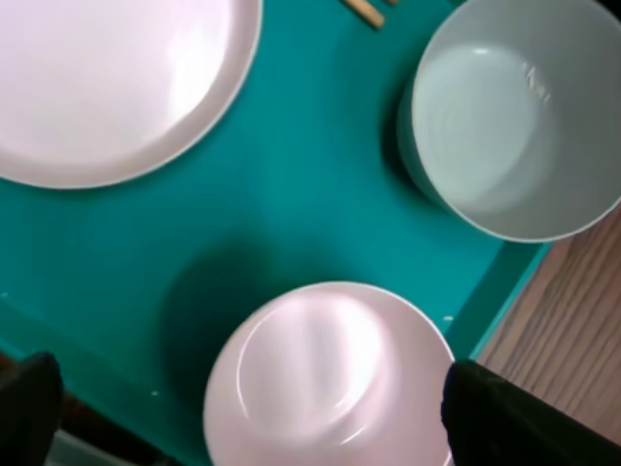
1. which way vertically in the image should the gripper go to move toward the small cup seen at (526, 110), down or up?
Up
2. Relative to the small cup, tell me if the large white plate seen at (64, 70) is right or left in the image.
Left
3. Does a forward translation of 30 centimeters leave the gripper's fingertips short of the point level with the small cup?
No
